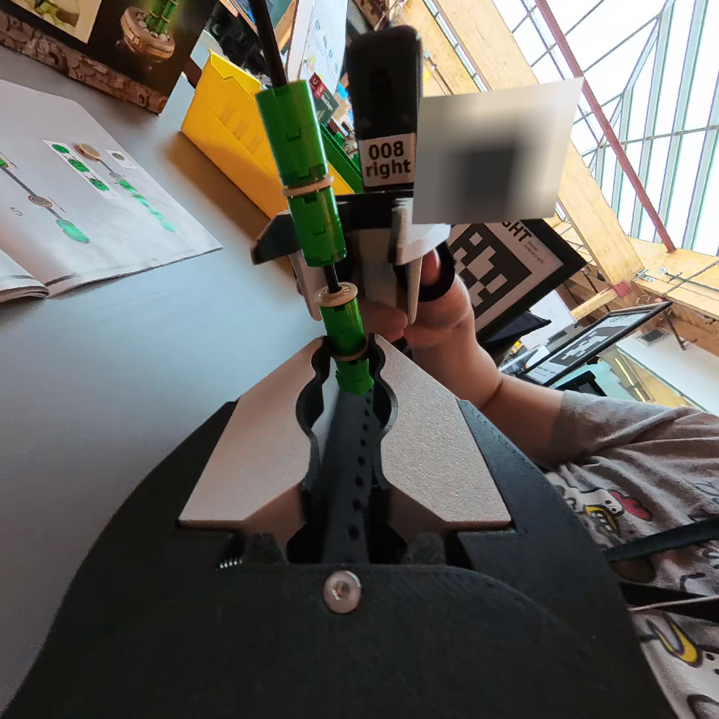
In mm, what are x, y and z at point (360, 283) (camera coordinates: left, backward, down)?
(0, -217, -51)

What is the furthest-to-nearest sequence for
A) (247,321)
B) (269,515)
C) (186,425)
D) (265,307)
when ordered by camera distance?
(265,307) > (247,321) > (186,425) > (269,515)

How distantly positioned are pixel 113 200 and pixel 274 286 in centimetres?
16.5

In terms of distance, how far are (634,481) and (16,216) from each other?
1.694 ft

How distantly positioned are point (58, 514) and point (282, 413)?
0.377ft

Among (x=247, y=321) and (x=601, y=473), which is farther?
(x=601, y=473)

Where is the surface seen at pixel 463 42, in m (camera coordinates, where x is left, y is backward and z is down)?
(-1.463, -4.773, -4.540)

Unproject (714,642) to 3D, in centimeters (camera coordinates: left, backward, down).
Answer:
(-24.2, -22.3, 19.4)

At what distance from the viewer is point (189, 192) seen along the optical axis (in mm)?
364

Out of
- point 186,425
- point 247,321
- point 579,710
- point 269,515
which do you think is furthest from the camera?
point 247,321

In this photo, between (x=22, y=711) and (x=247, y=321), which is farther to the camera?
(x=247, y=321)

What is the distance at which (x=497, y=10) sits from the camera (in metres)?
4.62

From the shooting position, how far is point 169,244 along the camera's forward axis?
0.28 meters

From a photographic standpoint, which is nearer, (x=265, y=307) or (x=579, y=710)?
(x=579, y=710)

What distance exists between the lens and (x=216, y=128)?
44.2 cm

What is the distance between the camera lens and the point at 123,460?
15.3 cm

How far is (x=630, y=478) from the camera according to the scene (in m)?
0.32

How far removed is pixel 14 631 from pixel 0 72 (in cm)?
38.6

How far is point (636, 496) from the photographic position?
308 millimetres

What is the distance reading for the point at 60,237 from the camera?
0.20 metres

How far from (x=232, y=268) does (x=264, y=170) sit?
0.720 feet

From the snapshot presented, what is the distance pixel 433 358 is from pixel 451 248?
41.7cm

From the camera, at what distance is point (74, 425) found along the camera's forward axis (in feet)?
0.48
